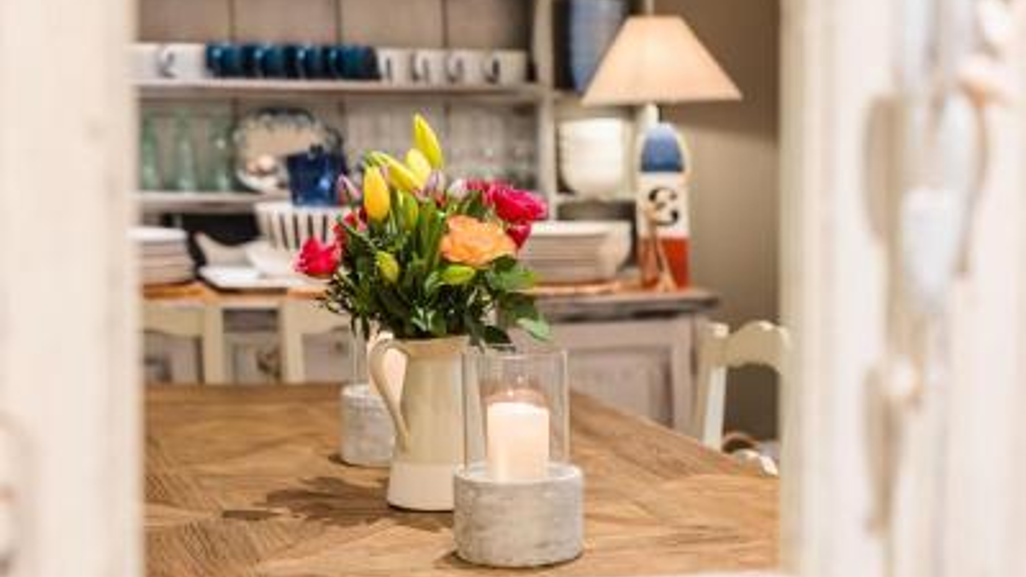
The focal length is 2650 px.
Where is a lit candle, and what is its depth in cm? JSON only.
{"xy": [516, 439], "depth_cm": 290.7}
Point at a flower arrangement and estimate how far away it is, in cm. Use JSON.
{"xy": [429, 252], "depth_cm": 315.6}
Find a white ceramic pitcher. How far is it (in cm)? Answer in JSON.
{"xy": [424, 419], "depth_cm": 316.6}
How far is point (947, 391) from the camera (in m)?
1.953
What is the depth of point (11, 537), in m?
1.884
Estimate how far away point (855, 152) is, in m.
1.947
